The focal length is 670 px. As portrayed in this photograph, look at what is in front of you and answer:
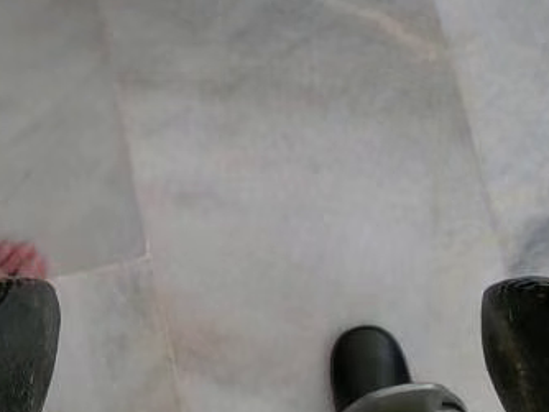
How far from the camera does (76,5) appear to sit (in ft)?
2.323

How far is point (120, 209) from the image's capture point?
67.0cm

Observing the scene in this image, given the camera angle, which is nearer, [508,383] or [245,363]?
[508,383]

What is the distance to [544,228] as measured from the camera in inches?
25.34

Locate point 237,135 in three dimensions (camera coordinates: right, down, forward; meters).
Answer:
(-0.038, -0.070, 0.672)

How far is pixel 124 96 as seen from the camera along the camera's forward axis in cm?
68.8

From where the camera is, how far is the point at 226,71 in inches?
26.88

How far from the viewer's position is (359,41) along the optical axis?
0.678 m

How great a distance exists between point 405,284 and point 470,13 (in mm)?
270

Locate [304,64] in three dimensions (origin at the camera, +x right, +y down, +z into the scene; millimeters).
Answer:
(29, -139, 678)

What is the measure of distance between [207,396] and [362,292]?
179mm

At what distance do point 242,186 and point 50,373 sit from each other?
56.3cm

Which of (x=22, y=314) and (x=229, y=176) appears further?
(x=229, y=176)

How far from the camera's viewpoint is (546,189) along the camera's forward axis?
648 millimetres

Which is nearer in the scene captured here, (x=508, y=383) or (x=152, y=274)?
(x=508, y=383)

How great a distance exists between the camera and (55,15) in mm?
709

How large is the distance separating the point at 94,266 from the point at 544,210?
437 millimetres

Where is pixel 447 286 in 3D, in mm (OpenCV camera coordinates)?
(161, 76, 638)

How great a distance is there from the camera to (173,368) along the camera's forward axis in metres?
0.641

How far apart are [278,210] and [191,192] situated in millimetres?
89

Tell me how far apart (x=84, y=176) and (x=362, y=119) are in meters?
0.285
